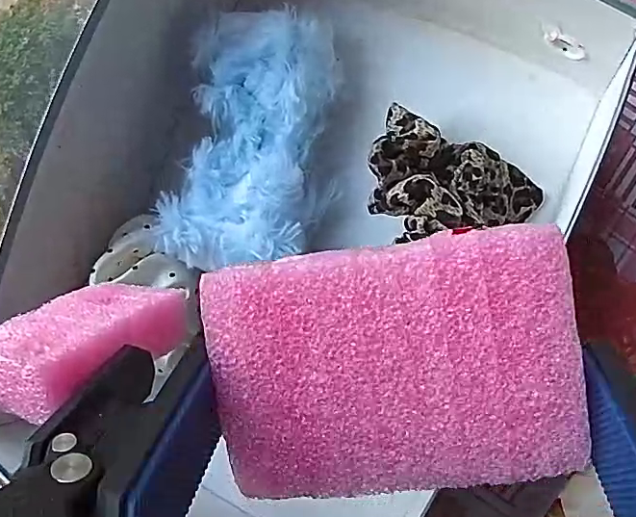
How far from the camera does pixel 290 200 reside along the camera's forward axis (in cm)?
25.9

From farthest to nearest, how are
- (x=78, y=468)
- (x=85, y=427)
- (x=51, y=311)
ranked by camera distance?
1. (x=51, y=311)
2. (x=85, y=427)
3. (x=78, y=468)

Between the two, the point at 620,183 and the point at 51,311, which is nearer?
the point at 51,311

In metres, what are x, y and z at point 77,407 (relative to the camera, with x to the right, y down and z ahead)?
(-0.065, 0.040, 0.146)

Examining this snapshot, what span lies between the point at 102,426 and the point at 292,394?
0.07m

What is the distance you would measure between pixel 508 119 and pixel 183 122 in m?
0.15

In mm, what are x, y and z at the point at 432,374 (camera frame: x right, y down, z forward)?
(20, 21, 102)

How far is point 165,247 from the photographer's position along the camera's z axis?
26.3 centimetres

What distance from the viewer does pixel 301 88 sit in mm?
257

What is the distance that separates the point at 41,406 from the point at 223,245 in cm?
12.3

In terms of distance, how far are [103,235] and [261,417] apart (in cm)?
21.1

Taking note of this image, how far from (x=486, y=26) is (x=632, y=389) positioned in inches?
7.89

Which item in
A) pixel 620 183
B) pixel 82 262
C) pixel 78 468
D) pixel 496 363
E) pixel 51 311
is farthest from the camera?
pixel 82 262

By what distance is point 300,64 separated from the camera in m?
0.26

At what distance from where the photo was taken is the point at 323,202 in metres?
0.28

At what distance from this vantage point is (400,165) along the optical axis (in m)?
0.23

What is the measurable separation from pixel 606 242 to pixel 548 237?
0.18m

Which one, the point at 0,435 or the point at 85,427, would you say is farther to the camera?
the point at 0,435

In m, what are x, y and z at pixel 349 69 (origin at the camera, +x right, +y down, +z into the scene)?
(0.015, -0.093, 0.283)

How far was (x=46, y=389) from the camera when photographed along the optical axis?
149 mm

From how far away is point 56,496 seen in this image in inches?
2.84

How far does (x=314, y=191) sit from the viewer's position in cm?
27.3

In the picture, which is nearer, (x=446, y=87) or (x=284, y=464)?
(x=284, y=464)
